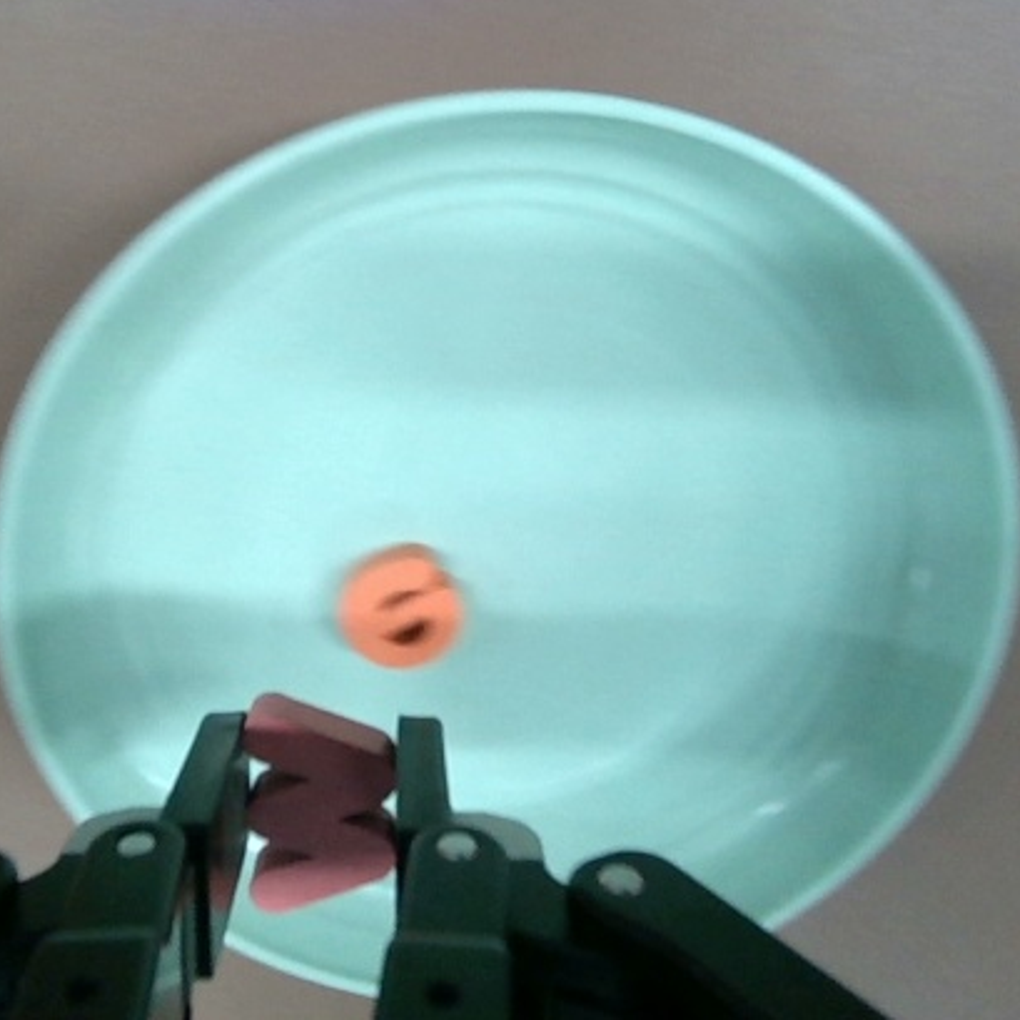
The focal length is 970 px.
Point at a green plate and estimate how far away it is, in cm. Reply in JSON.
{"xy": [579, 345], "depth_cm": 19.2}
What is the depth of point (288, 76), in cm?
18.0
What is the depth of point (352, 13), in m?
0.177
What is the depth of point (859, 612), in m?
0.206
